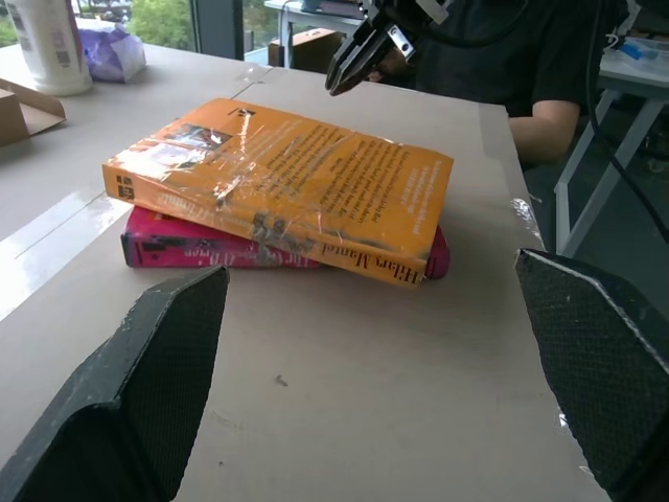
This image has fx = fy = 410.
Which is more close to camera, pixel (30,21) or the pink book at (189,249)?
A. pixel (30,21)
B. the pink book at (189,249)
B
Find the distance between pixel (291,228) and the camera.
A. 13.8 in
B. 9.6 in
B
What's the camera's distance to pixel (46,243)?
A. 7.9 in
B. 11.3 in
B
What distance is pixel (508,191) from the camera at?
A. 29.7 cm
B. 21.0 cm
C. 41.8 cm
C
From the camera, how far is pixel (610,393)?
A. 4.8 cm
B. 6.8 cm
B
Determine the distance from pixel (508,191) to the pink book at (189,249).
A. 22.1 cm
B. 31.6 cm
B
